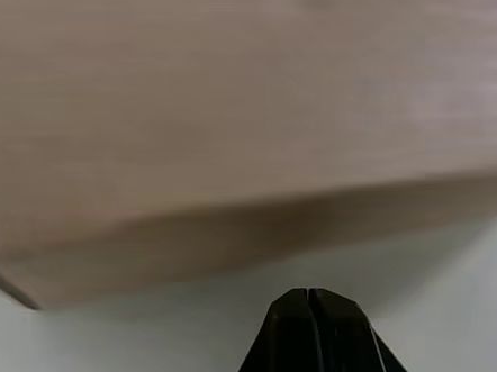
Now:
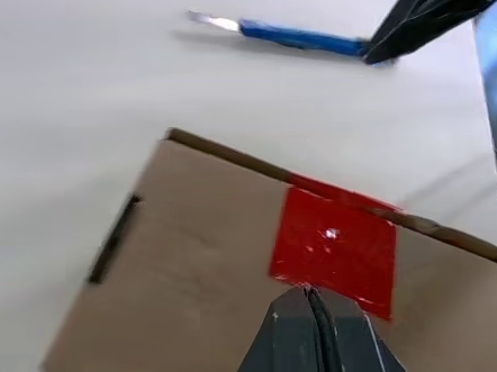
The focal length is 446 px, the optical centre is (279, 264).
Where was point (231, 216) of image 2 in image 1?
out of view
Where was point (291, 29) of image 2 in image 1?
out of view
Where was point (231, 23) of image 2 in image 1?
out of view
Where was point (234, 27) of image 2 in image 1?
out of view
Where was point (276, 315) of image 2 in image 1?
on the gripper
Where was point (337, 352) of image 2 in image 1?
on the gripper
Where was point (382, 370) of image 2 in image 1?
on the gripper
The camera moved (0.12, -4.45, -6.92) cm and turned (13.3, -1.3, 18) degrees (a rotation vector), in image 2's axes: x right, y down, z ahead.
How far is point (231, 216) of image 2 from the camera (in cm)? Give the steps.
Match in image 1: out of view, so can't triangulate
Estimated depth ≈ 14.3 cm
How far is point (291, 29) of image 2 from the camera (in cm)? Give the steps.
Match in image 1: out of view, so can't triangulate
Estimated depth ≈ 27.4 cm
